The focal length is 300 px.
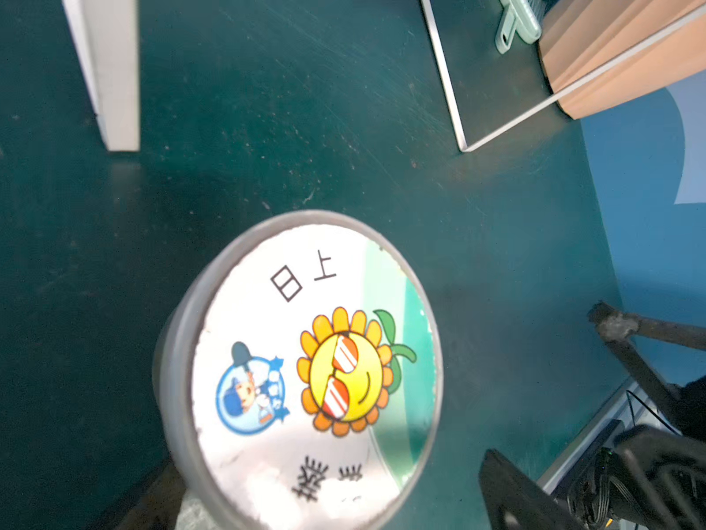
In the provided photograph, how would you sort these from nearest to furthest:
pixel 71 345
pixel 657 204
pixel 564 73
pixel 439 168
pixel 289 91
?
pixel 71 345 < pixel 289 91 < pixel 439 168 < pixel 564 73 < pixel 657 204

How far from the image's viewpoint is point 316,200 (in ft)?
0.595

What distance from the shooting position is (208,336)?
69 millimetres

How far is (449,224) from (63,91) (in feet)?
0.813

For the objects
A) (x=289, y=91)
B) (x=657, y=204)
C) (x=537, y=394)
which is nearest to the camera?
(x=289, y=91)

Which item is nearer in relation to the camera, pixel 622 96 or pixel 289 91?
pixel 289 91

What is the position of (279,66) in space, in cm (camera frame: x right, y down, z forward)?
(-4.5, -11.1, 18.2)

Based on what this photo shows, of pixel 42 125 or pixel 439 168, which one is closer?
pixel 42 125

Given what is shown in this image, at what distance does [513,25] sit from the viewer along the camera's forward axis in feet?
1.285

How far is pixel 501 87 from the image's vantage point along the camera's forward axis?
1.186 feet

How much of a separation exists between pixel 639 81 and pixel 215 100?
0.513 m

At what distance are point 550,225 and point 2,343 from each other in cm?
47.3

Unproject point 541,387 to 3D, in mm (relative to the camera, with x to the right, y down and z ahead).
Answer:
(192, 118, 311)

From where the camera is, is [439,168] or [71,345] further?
[439,168]

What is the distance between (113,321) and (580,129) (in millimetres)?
658

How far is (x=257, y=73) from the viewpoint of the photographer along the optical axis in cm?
17.2

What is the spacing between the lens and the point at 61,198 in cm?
10.9

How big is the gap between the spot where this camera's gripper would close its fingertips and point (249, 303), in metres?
0.052

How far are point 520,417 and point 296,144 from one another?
292 mm

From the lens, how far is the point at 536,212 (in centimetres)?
36.9

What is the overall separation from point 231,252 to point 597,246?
1.890 ft

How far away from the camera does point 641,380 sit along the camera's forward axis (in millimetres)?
187

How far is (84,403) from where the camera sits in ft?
0.333

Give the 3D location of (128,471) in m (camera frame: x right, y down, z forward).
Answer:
(-0.088, 0.075, 0.105)

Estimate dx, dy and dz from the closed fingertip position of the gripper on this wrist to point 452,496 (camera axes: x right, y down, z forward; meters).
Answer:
(0.077, 0.100, 0.117)

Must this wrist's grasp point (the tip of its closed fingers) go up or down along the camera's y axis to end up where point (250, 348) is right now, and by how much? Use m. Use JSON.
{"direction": "up", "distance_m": 0.035}

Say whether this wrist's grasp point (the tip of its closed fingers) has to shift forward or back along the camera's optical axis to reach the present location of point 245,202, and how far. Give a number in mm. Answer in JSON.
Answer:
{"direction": "forward", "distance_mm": 62}
